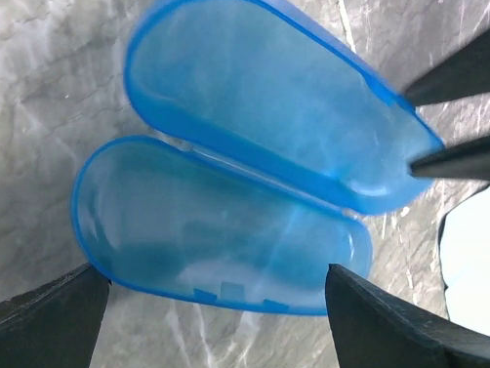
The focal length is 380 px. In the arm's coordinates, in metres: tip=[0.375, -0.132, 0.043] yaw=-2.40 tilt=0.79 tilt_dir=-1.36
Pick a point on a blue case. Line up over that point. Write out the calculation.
Blue case: at (230, 223)
Where the gripper would land: (187, 250)
Offset right in the picture ≈ 0.022 m
Offset up in the picture ≈ 0.011 m
Picture right, in the arm's axes = (cos(yaw), sin(yaw)) = (cos(-2.40), sin(-2.40)) = (-0.737, -0.675)
Picture up, in the arm's axes = (-sin(yaw), cos(yaw)) = (0.675, -0.737)
Move = offset right * picture right + offset up * picture up = 0.022 * (-0.737, -0.675) + 0.011 * (0.675, -0.737) = (-0.009, -0.023) m
New position = tip + move = (0.375, -0.132) + (-0.009, -0.023) = (0.366, -0.155) m
Length of the move = sqrt((-0.009)^2 + (-0.023)^2) = 0.025 m
Lined up already (within 0.02 m)? 0.025 >= 0.02, so no
